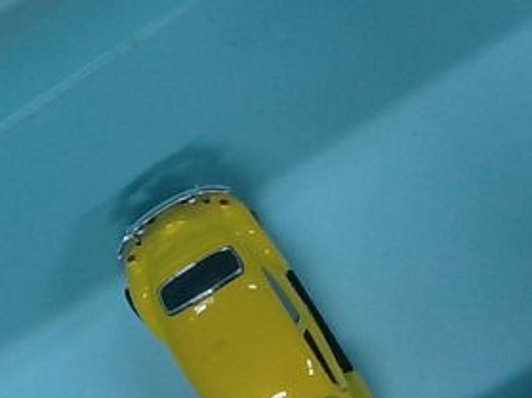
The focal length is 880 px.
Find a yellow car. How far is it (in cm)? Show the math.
Location: (214, 288)
Endpoints: (198, 391), (316, 311)
Size in pixels = sqrt((316 - 198)^2 + (391 - 311)^2) = 143 px
True size ≈ 4.2 cm
Distance = focal length * true size / size in pixels = 880 * 4.2 / 143 = 25.8 cm
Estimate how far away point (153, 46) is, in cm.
26.9
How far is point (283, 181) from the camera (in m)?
0.276
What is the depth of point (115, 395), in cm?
29.0
